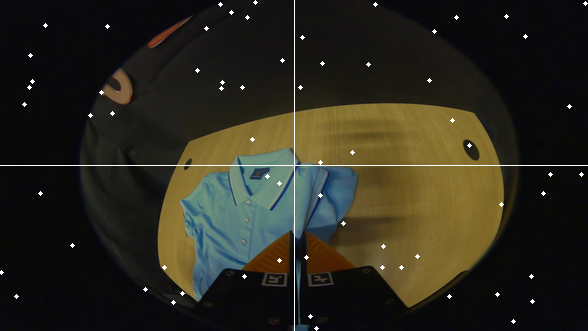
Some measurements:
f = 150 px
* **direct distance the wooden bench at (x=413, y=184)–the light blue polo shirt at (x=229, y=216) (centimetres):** 32.9
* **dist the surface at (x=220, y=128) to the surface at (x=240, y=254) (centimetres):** 42.2
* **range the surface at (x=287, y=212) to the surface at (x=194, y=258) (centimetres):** 29.8
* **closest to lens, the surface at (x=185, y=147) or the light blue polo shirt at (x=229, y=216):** light blue polo shirt at (x=229, y=216)
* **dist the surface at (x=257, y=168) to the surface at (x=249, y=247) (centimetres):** 17.5
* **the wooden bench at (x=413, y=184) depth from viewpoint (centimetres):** 16.5
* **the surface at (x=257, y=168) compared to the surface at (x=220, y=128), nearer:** surface at (x=257, y=168)
